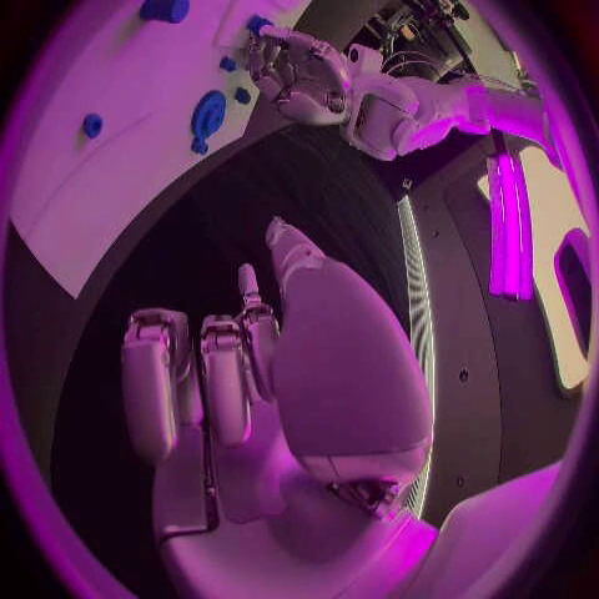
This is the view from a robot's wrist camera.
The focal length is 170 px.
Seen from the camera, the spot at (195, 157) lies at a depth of 21.0 cm.
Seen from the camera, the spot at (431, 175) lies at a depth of 178.5 cm.
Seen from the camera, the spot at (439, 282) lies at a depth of 131.1 cm.
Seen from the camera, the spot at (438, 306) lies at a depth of 125.0 cm.
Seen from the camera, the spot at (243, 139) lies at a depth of 32.6 cm.
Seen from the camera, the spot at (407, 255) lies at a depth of 177.2 cm.
